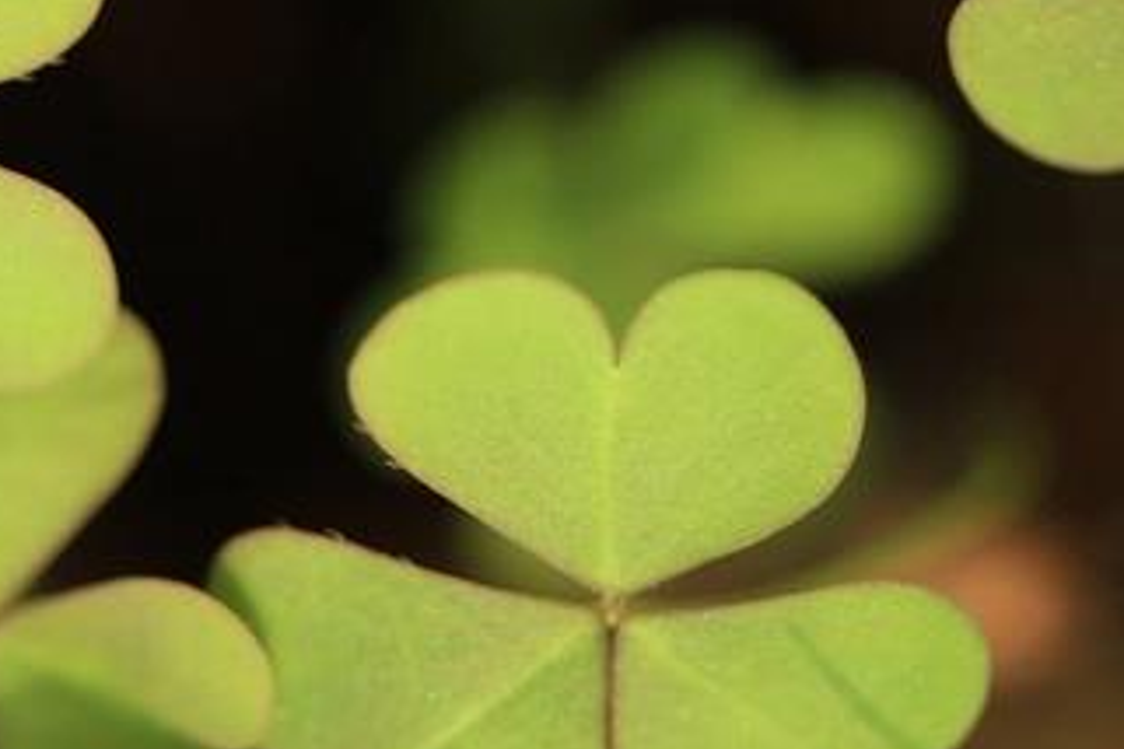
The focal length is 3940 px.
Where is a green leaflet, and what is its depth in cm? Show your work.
Pixel: (618, 414)
Edge pixels: (355, 397), (859, 428)
Apparent size = sqrt((859 - 355)**2 + (428 - 397)**2) = 505 px
Real size ~ 1.1 cm
Depth = focal length * real size / apparent size = 3940 * 1.1 / 505 = 8.6 cm
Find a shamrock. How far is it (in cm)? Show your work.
Pixel: (688, 173)
Edge pixels: (407, 201), (947, 159)
Apparent size = sqrt((947 - 407)**2 + (201 - 159)**2) = 542 px
Real size ~ 1.7 cm
Depth = focal length * real size / apparent size = 3940 * 1.7 / 542 = 12.4 cm
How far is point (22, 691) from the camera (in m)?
0.092
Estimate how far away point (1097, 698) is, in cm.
12.8
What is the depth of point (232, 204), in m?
0.135
